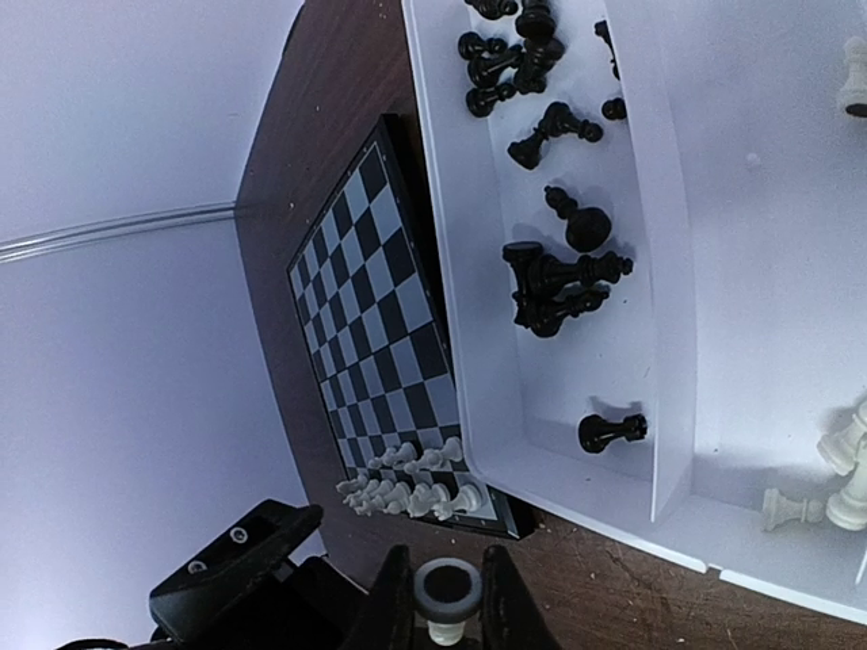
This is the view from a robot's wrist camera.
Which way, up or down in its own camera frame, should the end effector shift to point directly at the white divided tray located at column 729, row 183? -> up
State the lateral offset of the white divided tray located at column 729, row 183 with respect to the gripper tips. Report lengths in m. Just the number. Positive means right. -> 0.096
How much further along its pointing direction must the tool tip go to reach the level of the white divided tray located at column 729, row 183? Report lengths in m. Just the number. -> 0.076
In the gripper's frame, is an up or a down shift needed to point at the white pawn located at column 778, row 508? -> down
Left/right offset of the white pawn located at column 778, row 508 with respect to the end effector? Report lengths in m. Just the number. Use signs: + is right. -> 0.117
